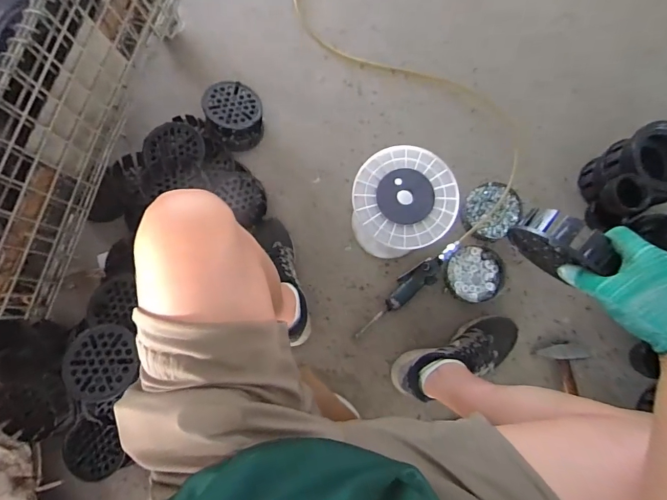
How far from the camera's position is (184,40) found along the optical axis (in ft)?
3.25

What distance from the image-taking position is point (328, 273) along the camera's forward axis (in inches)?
35.81

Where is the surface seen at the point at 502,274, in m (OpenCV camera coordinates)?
(0.387, 0.057, 0.890)

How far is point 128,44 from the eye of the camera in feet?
2.62

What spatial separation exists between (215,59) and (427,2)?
0.56 metres

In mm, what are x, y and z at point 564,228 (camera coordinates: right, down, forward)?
(269, -25, 453)

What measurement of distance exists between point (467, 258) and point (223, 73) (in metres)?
0.76

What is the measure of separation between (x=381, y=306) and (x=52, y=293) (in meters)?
0.66

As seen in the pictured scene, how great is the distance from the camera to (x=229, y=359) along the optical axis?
16.89 inches

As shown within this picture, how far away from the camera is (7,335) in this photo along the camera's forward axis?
798 mm

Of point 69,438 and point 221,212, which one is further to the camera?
point 69,438

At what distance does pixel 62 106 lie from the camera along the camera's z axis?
0.64 meters

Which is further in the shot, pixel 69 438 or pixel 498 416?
pixel 69 438

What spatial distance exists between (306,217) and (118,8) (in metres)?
0.55

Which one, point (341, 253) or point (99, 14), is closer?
point (99, 14)

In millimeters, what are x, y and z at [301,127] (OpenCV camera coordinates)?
(-82, -307, 971)

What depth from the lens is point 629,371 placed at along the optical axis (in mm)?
840

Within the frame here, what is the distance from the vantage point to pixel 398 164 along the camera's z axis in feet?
2.37

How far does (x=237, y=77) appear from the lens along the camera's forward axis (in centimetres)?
98.6

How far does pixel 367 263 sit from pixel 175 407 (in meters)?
0.57

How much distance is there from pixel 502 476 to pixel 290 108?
0.87 meters

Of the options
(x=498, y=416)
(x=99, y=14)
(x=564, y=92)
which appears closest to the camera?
(x=498, y=416)

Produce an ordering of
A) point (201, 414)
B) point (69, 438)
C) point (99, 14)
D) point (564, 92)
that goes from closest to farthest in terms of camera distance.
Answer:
point (201, 414) → point (99, 14) → point (69, 438) → point (564, 92)
